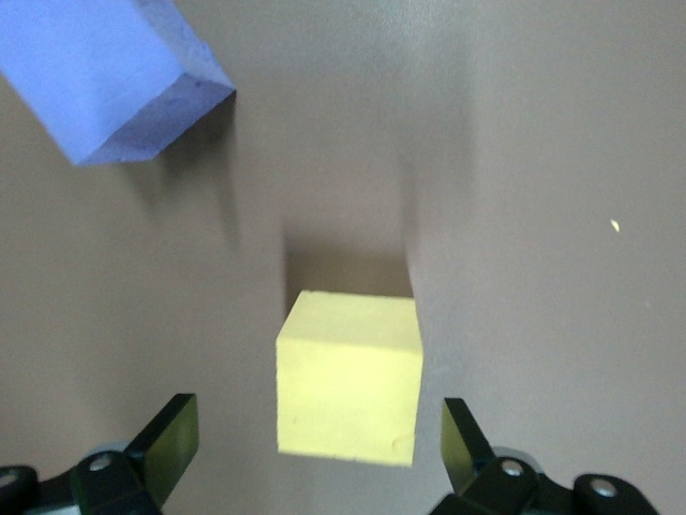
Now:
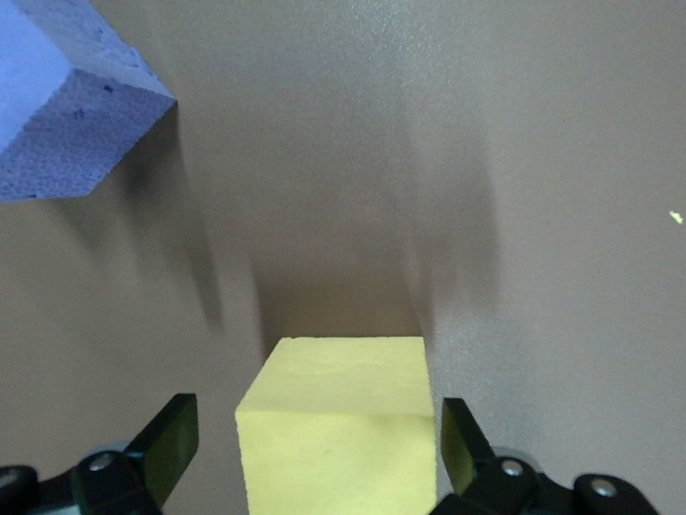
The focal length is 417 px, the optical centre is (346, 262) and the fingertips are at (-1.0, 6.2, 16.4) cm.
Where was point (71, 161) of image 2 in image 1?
[153, 134]
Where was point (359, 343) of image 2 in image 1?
[365, 299]
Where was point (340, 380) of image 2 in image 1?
[352, 324]
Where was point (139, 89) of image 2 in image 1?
[216, 83]
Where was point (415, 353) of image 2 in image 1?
[408, 309]
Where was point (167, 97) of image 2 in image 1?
[230, 87]
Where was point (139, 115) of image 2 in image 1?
[208, 100]
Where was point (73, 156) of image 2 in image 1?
[156, 130]
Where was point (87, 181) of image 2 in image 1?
[155, 149]
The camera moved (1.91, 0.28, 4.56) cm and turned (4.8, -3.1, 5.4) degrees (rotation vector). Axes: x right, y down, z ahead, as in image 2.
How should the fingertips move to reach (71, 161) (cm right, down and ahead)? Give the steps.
Same point in image 1: (153, 134)
Lens distortion: small
With the camera's turn undone = (153, 134) rotated by (-4.8, 3.1, -5.4) degrees = (174, 191)
Disparity in x = 174 - 71 = 103 px
Pixels from centre = 174 - 346 = -172 px
Depth = (focal length × move right - pixels from centre × move ahead) / disparity = (417 × 1.91 - (-172) × 4.56) / 103 = (796.47 - (-784.32)) / 103 = 1580.79 / 103 = 15.3 cm
Right of the camera = (x - centre x) × depth / focal length = (71 - 346) × 15.3 / 417 = -10.1 cm
Down from the camera = (y - centre y) × depth / focal length = (161 - 262) × 15.3 / 417 = -3.7 cm
Offset = (right, down, depth) - fingertips = (-10.1, -3.7, 15.3) - (-1.0, 6.2, 16.4) = (-9.1, -9.9, -1.1) cm
Between the fingers? no
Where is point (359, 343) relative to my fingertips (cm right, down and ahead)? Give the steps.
Same point in image 1: (365, 299)
Lens distortion: small
With the camera's turn undone = (365, 299) rotated by (-4.8, 3.1, -5.4) degrees = (393, 332)
Disparity in x = 393 - 359 = 34 px
Pixels from centre = 393 - 346 = 47 px
Depth = (focal length × move right - pixels from centre × move ahead) / disparity = (417 × 1.91 - 47 × 4.56) / 34 = (796.47 - 214.32) / 34 = 582.15 / 34 = 17.1 cm
Right of the camera = (x - centre x) × depth / focal length = (359 - 346) × 17.1 / 417 = 0.5 cm
Down from the camera = (y - centre y) × depth / focal length = (343 - 262) × 17.1 / 417 = 3.3 cm
Offset = (right, down, depth) - fingertips = (0.5, 3.3, 17.1) - (-1.0, 6.2, 16.4) = (1.5, -2.9, 0.7) cm
Between the fingers? no
